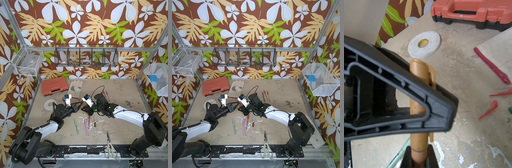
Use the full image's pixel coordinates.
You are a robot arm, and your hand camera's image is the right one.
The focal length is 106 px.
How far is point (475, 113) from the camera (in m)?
0.232
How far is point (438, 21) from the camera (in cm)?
42.4
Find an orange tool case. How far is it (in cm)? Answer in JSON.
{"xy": [477, 9], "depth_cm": 32.0}
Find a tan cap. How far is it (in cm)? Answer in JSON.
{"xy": [419, 69], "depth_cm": 6.3}
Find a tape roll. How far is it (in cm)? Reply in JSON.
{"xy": [432, 42], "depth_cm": 37.0}
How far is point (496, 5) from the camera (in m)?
0.276
